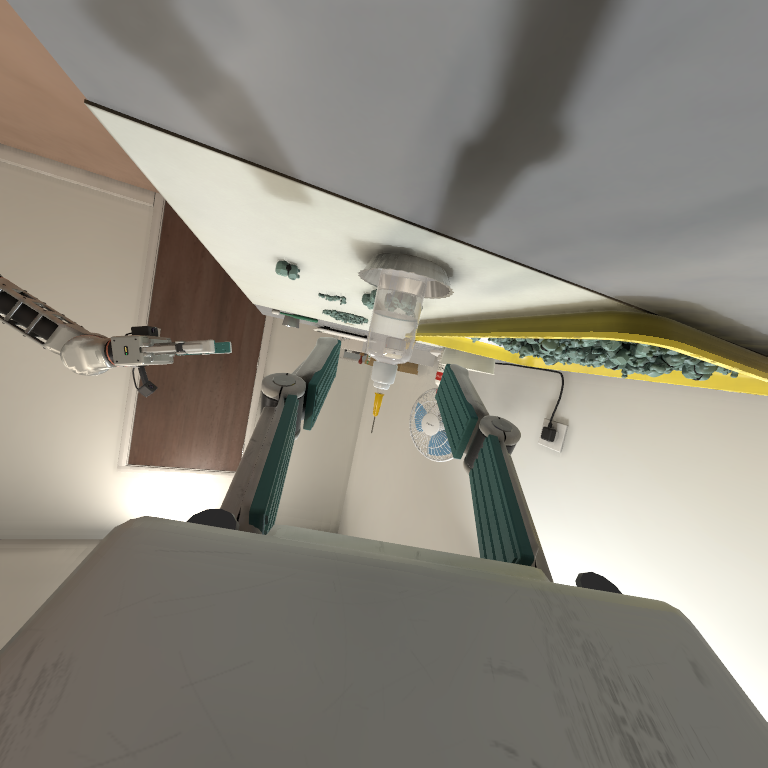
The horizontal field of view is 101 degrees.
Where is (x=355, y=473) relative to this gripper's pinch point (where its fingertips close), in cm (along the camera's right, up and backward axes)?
(-25.7, -79.9, -261.3)

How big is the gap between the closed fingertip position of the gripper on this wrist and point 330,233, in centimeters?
9.8

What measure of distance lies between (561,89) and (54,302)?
3084 mm

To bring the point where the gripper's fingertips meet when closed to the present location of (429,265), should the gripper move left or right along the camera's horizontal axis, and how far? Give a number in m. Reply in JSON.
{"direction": "right", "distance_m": 0.026}

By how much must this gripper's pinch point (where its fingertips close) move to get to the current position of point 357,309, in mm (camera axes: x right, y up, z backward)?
(-45, 118, -322)

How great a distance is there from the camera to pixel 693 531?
0.618 metres

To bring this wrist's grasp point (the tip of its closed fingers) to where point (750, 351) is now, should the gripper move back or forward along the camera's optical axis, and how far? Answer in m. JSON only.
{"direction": "forward", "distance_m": 0.074}

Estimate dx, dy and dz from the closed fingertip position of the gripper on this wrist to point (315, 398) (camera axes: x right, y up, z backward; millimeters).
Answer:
(-32, -7, 40)

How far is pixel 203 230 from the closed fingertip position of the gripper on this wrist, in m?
0.193

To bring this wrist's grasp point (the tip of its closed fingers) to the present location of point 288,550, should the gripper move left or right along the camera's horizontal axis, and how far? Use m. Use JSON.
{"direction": "left", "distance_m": 0.018}

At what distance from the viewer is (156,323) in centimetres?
230.6

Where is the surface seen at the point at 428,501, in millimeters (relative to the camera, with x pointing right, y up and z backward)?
(222, -587, -1560)

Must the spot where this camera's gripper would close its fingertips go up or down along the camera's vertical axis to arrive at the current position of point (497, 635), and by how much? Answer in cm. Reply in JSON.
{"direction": "down", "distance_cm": 3.5}

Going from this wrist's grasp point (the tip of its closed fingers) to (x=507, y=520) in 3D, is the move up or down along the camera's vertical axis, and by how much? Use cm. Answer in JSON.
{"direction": "down", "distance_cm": 3.9}

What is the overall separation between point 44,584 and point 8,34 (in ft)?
8.876

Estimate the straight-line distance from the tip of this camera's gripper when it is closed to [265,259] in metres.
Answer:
0.198

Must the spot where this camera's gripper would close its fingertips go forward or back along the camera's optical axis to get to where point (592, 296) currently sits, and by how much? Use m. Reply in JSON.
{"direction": "forward", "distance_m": 0.031}

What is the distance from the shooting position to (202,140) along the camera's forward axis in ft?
0.398

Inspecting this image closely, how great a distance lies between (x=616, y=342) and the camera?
248 millimetres

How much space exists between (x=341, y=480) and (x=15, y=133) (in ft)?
10.104
